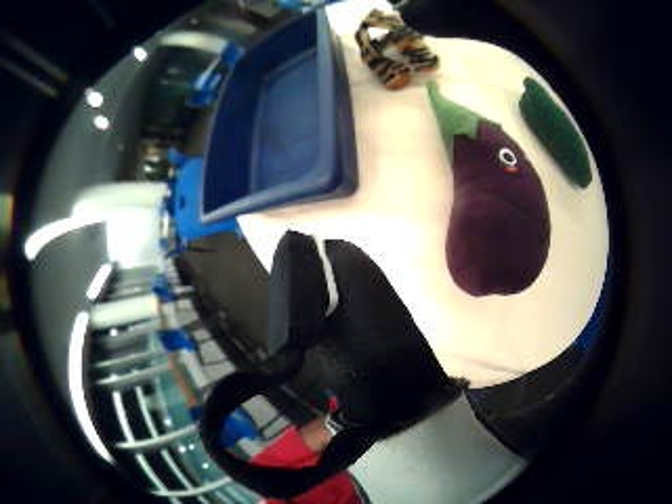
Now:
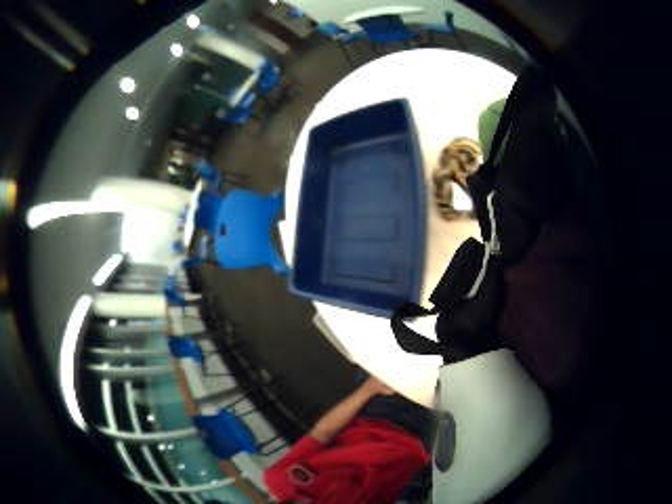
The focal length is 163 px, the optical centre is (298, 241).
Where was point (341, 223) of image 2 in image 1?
[270, 139]
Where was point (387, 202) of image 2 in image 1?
[316, 97]
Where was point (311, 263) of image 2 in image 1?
[237, 189]
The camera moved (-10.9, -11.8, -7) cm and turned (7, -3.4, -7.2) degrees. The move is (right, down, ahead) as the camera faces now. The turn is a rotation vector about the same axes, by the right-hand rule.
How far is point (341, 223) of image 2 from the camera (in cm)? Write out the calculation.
In image 1: (270, 139)
Lens distortion: too large to triangulate
Estimated depth ≈ 36.0 cm
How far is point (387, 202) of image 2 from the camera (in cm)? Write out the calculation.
In image 1: (316, 97)
Lens distortion: too large to triangulate
Estimated depth ≈ 29.4 cm
